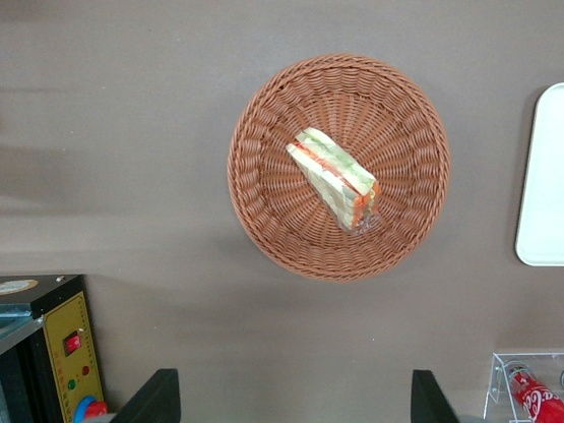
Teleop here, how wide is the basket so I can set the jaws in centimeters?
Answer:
about 29.2 cm
